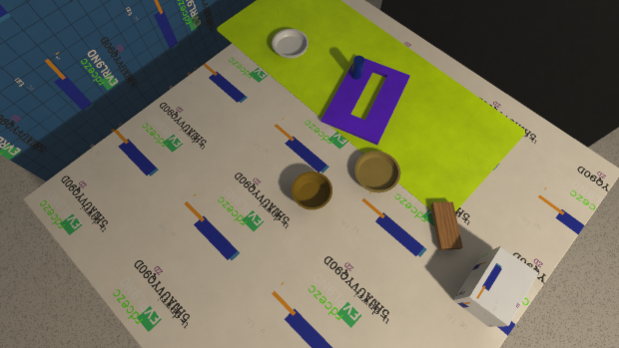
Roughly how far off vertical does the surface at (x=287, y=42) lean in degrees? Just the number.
89
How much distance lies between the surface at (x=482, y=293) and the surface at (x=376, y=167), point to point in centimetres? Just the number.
26.3
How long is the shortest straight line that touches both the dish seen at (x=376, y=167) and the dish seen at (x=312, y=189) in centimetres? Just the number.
4.9
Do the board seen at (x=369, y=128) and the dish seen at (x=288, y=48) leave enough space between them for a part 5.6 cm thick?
Yes
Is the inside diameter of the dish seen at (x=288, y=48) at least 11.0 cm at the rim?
No
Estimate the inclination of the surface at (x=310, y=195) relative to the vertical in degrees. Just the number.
90
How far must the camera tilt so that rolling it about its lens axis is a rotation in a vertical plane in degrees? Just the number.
65
